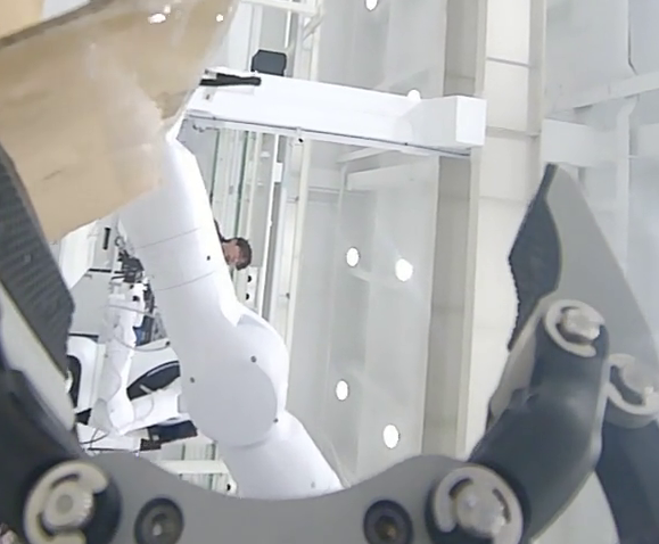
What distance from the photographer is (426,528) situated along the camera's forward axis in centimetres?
7.1

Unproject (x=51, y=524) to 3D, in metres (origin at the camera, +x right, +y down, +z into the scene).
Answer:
(-0.031, 0.028, 0.064)

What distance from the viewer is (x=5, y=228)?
0.093 m

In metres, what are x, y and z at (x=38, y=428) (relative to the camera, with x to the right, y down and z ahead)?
(-0.039, 0.022, 0.076)

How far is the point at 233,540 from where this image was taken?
0.069m

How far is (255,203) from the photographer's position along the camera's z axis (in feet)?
24.519

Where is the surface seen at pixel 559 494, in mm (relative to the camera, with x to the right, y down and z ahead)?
(28, 27, 76)

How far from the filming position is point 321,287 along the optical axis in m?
7.574

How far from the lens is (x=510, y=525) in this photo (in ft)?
0.224

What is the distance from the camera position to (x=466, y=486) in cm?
7.0

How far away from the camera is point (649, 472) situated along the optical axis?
8.5cm

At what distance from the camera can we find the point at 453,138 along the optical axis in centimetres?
617.0
